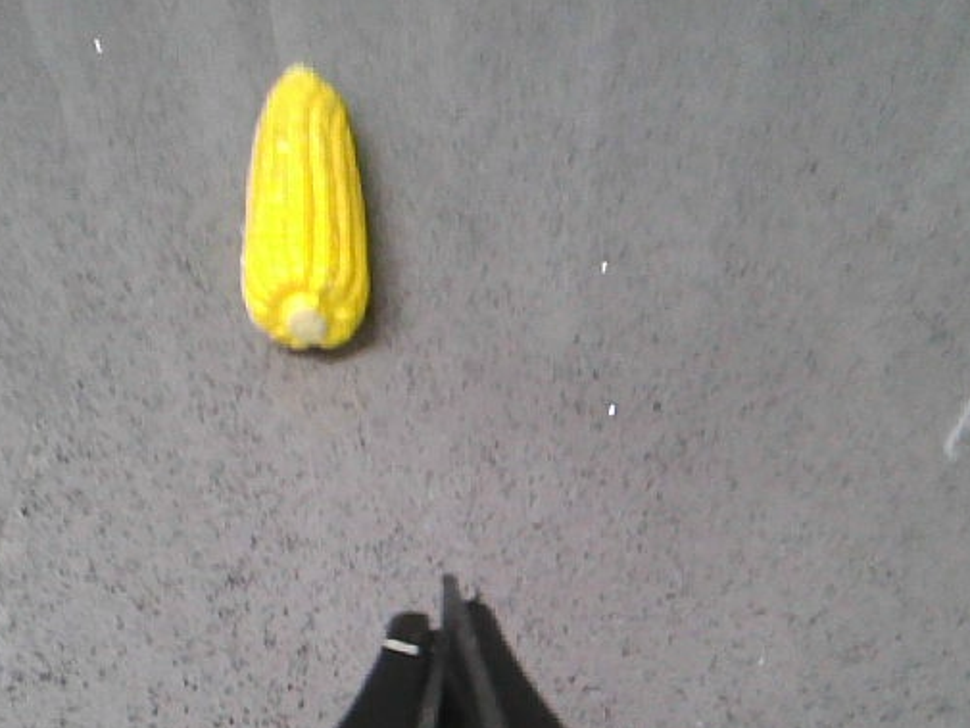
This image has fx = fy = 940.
The left-right offset of the corn located at [304, 235] with respect to the end effector is 5.3 centimeters to the left.
The gripper's remaining advance to be level with the corn located at [304, 235] is 26.7 centimeters.
